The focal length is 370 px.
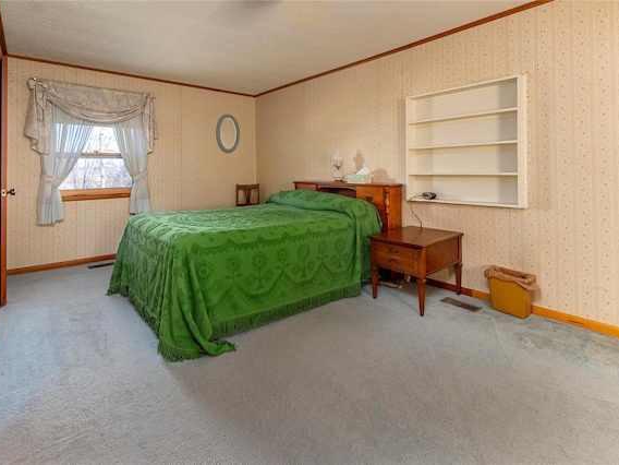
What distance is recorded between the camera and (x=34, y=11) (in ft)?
9.57

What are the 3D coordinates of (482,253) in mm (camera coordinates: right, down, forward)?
(1511, 186, 3281)

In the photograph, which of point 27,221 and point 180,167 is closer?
point 27,221

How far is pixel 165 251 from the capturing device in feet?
7.84

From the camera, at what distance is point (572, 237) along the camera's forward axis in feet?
9.01

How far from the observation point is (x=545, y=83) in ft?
9.21

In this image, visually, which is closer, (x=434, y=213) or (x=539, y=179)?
(x=539, y=179)

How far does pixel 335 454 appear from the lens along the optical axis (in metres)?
1.47

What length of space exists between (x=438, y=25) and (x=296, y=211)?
2055 mm

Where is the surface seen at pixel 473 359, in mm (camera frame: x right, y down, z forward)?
(971, 753, 2220)

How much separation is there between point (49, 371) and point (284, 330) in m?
1.41

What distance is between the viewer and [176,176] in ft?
17.2

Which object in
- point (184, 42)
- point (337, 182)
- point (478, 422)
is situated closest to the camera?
point (478, 422)

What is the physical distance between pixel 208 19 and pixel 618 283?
364 centimetres

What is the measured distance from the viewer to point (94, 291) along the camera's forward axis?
3487 mm

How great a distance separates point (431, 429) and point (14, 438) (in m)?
1.76

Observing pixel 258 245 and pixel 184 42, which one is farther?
pixel 184 42

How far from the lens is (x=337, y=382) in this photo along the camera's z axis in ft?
6.52

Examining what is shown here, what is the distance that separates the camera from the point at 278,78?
16.1 feet

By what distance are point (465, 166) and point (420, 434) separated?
2514 mm

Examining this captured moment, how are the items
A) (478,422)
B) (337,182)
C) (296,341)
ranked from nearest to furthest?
1. (478,422)
2. (296,341)
3. (337,182)

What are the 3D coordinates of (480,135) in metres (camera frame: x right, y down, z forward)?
(1.49, -0.84, 3.27)

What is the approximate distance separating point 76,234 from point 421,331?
416cm
